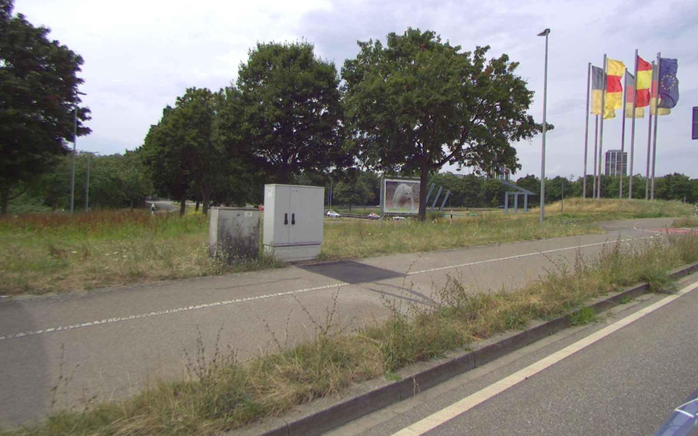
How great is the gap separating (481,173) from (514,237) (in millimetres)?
21260

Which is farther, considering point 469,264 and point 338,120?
point 338,120

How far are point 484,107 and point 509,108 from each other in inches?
244

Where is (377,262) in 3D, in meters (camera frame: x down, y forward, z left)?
(0.81, 8.15, -0.53)

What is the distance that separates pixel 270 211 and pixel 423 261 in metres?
3.14

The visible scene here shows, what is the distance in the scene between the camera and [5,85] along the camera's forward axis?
24.1 m

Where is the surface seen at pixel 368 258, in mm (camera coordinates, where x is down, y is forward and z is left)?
(770, 8530, -371)

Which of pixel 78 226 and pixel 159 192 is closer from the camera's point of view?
pixel 78 226

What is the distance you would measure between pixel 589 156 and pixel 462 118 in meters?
46.0

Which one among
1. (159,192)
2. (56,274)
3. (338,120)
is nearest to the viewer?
(56,274)

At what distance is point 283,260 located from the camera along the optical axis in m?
7.80

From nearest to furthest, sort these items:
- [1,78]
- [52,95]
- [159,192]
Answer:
[1,78] → [52,95] → [159,192]

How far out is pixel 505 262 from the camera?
29.1ft

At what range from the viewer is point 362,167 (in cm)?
3475

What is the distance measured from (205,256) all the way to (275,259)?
3.89 ft

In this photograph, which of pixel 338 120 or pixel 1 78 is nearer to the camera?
pixel 1 78

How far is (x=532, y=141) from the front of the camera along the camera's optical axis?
2819 centimetres

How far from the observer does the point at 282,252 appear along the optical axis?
795 cm

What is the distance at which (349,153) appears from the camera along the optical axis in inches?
1367

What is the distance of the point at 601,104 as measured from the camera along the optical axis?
5909 cm

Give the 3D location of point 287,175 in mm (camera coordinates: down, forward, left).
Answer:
(-3188, 33413, 4795)

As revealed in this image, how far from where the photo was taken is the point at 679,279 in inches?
323

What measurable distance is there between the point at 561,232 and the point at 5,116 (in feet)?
94.9
